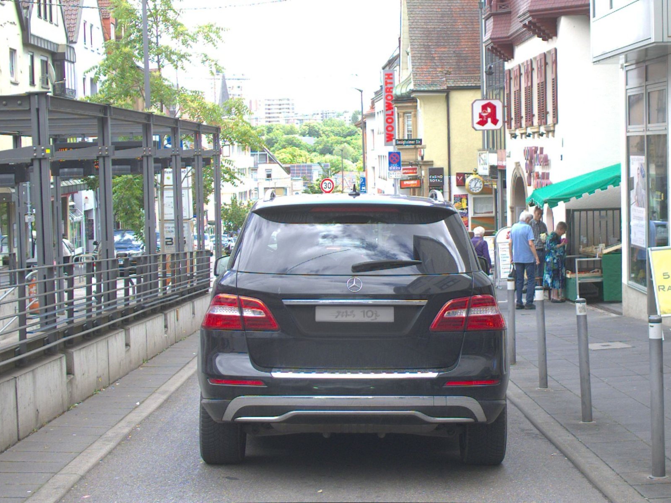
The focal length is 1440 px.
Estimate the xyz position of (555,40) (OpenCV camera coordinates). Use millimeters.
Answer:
(4715, -4491, 30806)

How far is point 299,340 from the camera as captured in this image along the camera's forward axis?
319 inches

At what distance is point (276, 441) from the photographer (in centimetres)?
892

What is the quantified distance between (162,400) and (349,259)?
4.95 metres

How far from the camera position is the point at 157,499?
26.5 feet

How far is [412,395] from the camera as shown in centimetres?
804

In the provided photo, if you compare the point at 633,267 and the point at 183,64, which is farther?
the point at 183,64

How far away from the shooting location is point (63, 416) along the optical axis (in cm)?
1101

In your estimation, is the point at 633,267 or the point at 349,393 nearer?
the point at 349,393

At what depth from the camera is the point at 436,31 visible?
6549 centimetres

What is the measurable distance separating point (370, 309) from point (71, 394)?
408 centimetres

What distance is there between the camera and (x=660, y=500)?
8.01 m

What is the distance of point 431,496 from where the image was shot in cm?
819

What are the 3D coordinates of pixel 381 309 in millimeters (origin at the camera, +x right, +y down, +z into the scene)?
(257, 329, 8123)

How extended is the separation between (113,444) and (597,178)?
18.0 metres

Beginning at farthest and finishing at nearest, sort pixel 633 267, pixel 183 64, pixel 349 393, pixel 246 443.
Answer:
pixel 183 64
pixel 633 267
pixel 246 443
pixel 349 393

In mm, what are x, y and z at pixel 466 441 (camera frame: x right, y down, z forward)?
(816, 1177, 8963)

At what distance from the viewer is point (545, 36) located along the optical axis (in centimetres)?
3180

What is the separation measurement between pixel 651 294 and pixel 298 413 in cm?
1437

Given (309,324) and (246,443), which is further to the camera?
(246,443)

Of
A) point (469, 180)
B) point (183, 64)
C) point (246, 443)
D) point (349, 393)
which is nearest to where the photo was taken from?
point (349, 393)

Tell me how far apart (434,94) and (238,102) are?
31943mm

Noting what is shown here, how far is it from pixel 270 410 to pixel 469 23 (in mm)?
59079
